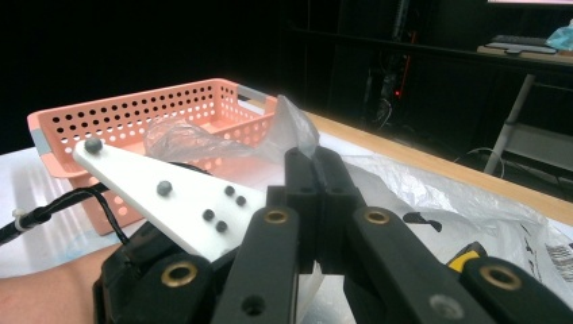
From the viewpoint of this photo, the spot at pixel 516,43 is 1065 mm away.
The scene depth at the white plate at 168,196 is 108 mm.
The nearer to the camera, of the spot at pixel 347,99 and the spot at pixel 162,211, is the spot at pixel 162,211.
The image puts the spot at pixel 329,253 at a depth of 83 mm.
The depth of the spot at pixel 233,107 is 534 mm.
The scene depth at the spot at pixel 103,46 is 902 mm.
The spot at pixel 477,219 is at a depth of 317 mm.
